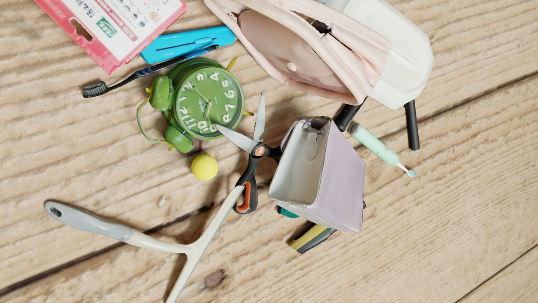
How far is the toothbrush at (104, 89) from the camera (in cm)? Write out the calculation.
Opposite edges: (82, 93), (217, 47)
Physical span across the line of sight ≈ 18.8 cm
Span in pixels = sqrt((217 - 82)^2 + (93 - 47)^2) = 143 px
Focal length ≈ 390 px
Depth = focal length * physical span / span in pixels = 390 * 18.8 / 143 = 51.3 cm
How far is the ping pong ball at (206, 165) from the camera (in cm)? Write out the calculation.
Opposite edges: (190, 167), (218, 167)
Physical span across the line of sight ≈ 4.2 cm
Span in pixels = 218 - 190 = 28 px
Depth = focal length * physical span / span in pixels = 390 * 4.2 / 28 = 58.5 cm
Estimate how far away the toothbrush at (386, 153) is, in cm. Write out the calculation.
Opposite edges: (350, 125), (413, 176)
Physical span across the line of sight ≈ 16.4 cm
Span in pixels = sqrt((413 - 350)^2 + (176 - 125)^2) = 81 px
Depth = focal length * physical span / span in pixels = 390 * 16.4 / 81 = 79.0 cm
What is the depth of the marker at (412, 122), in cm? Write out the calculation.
Opposite edges: (409, 101), (414, 150)
Physical span across the line of sight ≈ 10.2 cm
Span in pixels = sqrt((414 - 409)^2 + (150 - 101)^2) = 49 px
Depth = focal length * physical span / span in pixels = 390 * 10.2 / 49 = 81.2 cm
